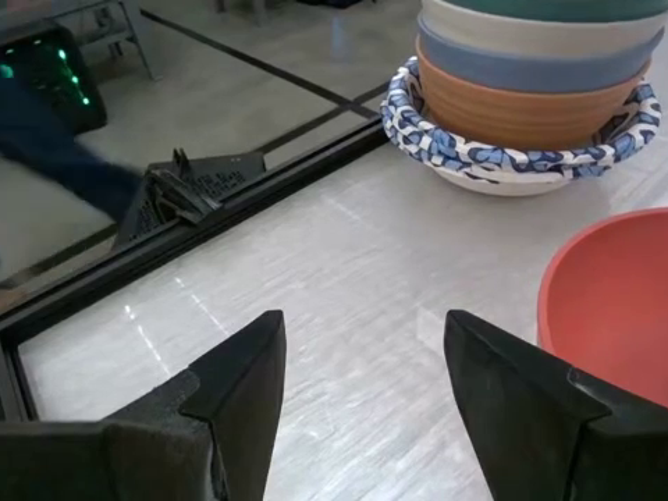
> For alignment with the red bowl near (667, 306), what lateral step should the arm take? (Unit: cm) A rough figure will do.
16 right
> How much farther forward along the gripper's pointing direction is the red bowl near (667, 306) than the fingertips? (Unit: cm) A rough figure will do. Number only.
11
